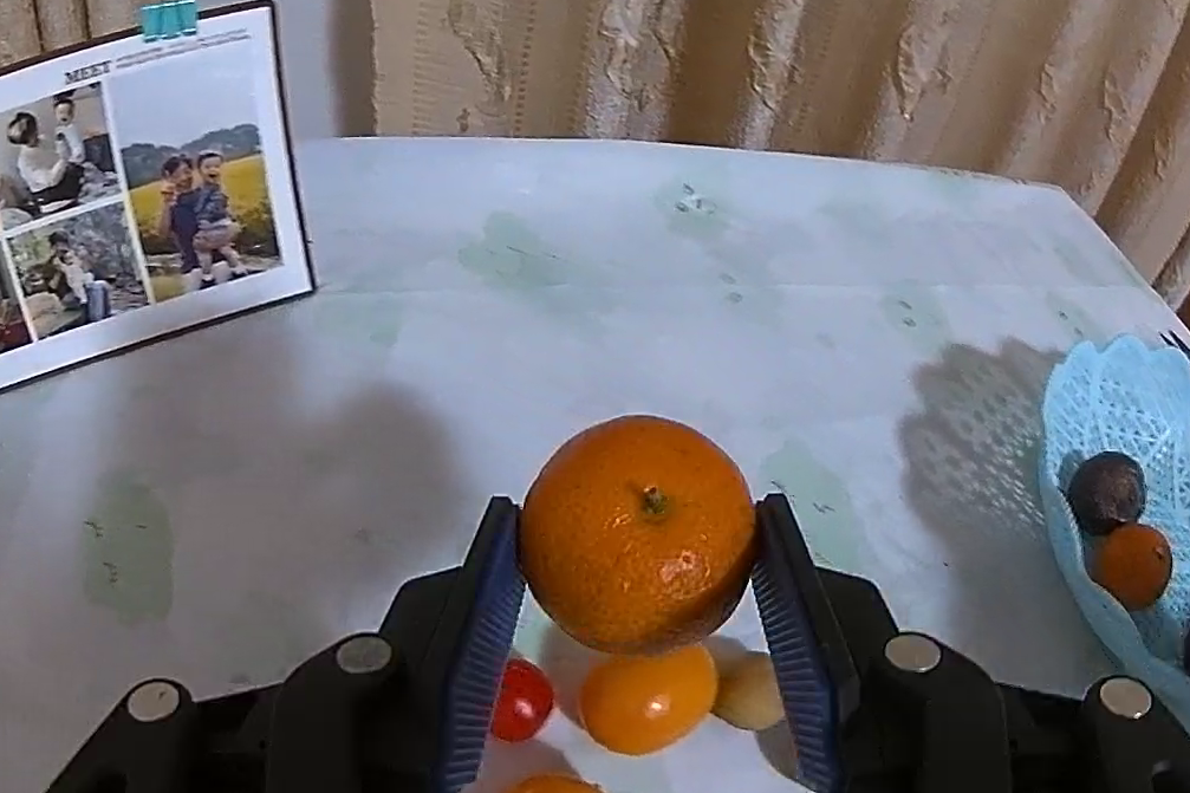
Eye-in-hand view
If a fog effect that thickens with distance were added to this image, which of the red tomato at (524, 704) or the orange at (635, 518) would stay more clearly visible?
the orange
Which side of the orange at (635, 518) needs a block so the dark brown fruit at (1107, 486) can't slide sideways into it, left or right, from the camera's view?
right
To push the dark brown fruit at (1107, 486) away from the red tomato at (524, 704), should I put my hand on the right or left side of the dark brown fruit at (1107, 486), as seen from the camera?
left
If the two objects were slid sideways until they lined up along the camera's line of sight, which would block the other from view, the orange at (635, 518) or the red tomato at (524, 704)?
the orange
